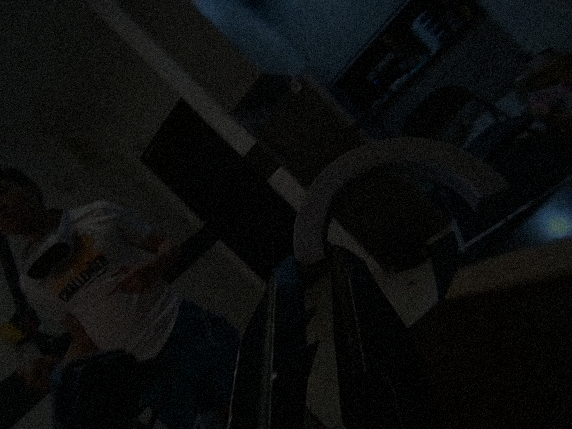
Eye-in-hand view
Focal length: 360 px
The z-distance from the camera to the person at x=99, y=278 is 43.7 inches.
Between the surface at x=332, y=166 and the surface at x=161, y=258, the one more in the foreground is the surface at x=332, y=166.
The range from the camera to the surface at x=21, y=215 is 42.3 inches.
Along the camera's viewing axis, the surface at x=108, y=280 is 43.7 inches out.
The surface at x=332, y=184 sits 4.5 inches from the camera.
